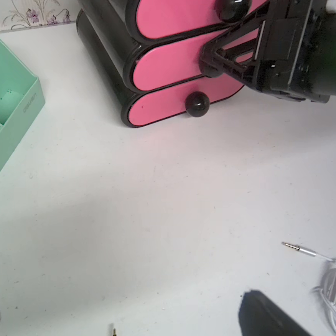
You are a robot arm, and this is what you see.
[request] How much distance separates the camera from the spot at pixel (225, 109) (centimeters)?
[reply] 39.3
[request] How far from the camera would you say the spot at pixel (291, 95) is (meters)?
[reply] 0.222
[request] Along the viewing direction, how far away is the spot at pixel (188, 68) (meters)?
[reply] 0.294
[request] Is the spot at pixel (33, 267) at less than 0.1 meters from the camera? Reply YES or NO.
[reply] NO
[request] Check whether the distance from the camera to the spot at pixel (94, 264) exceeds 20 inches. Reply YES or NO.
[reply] NO
